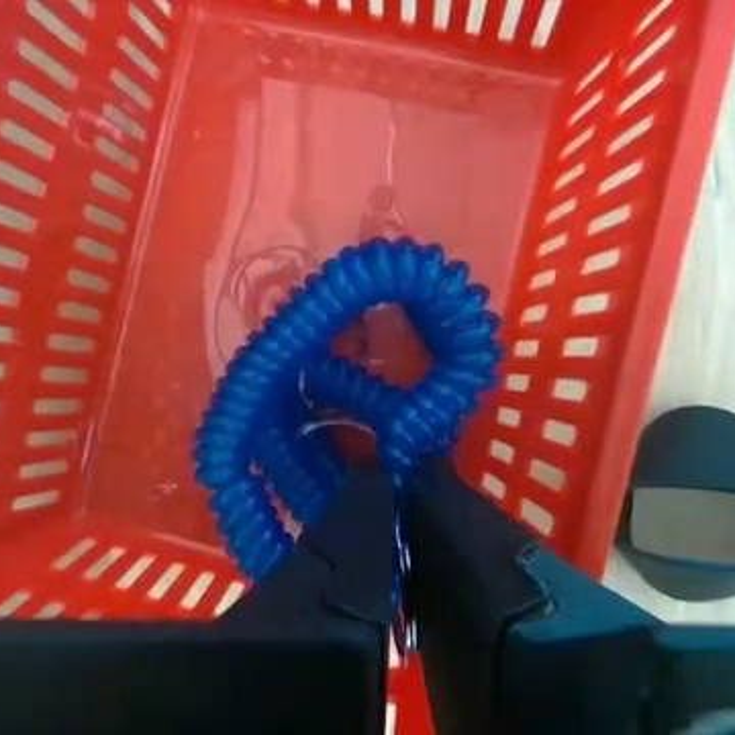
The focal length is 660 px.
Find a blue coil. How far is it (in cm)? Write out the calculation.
Location: (288, 380)
Edge pixels: (210, 498), (476, 285)
Span in pixels = sqrt((476 - 210)^2 + (498 - 285)^2) = 341 px
True span ≈ 5.6 cm
Depth = focal length * true span / span in pixels = 660 * 5.6 / 341 = 10.8 cm
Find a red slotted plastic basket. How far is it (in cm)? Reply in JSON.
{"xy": [166, 145], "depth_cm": 15.2}
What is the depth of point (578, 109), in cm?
13.2
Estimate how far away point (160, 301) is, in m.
0.152
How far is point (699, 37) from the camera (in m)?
0.091
